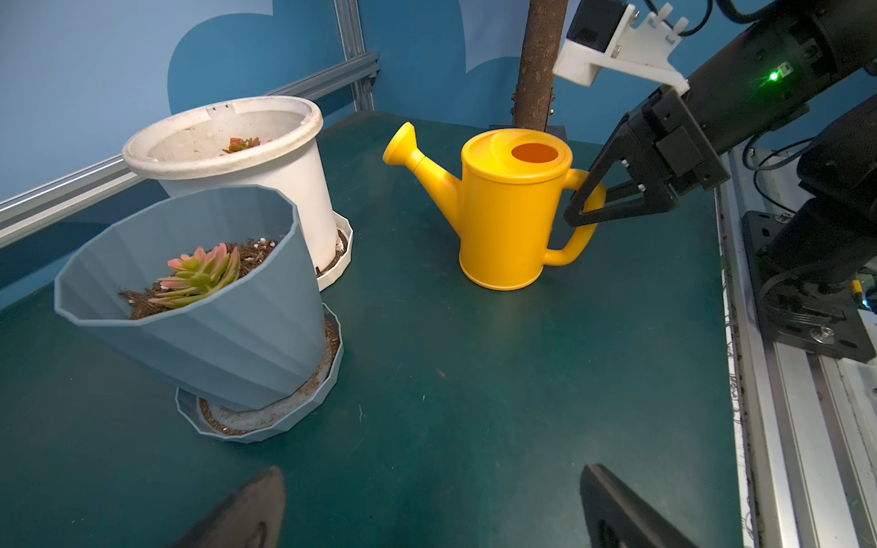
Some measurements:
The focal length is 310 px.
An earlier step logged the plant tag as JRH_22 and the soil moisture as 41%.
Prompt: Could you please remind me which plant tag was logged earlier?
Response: The plant tag logged earlier was JRH_22.

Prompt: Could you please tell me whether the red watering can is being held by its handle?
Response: The watering can is actually yellow, and a black robot gripper is at its handle.

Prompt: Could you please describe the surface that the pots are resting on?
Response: The pots are resting on a flat, dark green surface.

Prompt: Sideways, where's the spout at (412, 155) compared to the fingertips?
Response: 20 millimeters left

Prompt: How far must I push the gripper forward so the fingertips line up with the yellow watering can at (503, 214)?
Response: 209 millimeters

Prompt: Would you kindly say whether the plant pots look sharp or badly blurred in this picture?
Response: The plant pots look reasonably sharp, with clear edges and visible detail.

Prompt: how much sideways and how much vertical for the gripper to target the yellow watering can at (503, 214)
Response: 62 millimeters right, 25 millimeters up

Prompt: Tell me the sideways distance I'd have to cover to line up with the succulent at (198, 276).
Response: 148 millimeters left

